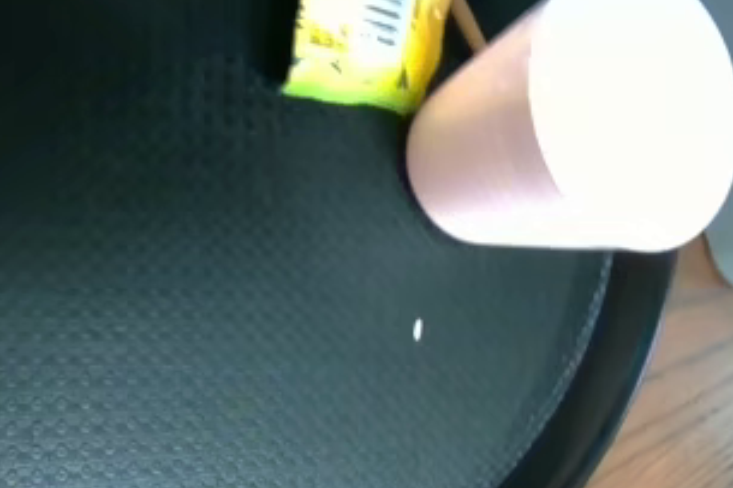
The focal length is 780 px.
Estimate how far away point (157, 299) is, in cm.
23.2
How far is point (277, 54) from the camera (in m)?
0.249
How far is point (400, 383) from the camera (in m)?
0.270
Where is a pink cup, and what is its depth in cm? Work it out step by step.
Location: (575, 143)
Endpoints: (503, 36), (678, 243)
Apparent span = √((678 - 503)² + (243 - 36)²) = 271 px
True span ≈ 7.4 cm
Distance from the camera = focal length · true span / apparent span = 780 · 7.4 / 271 = 21.3 cm
